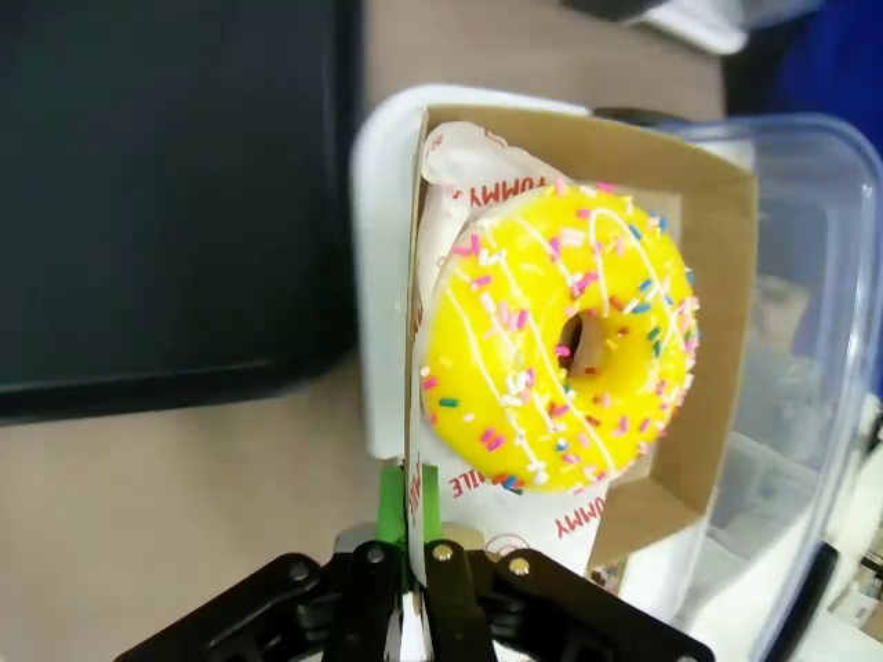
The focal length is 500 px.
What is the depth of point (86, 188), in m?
0.180
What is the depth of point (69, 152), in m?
0.172
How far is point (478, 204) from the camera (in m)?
0.117
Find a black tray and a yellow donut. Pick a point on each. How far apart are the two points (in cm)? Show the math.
Black tray: pixel (175, 131), depth: about 19.2 cm
Yellow donut: pixel (574, 254), depth: about 11.3 cm
Difference in the image plane: about 17.1 cm
Depth difference = 19.2 - 11.3 = 7.9 cm
Total distance = sqrt(difference in the image plane^2 + depth difference^2) = sqrt(17.1^2 + 7.9^2) = 18.8 cm
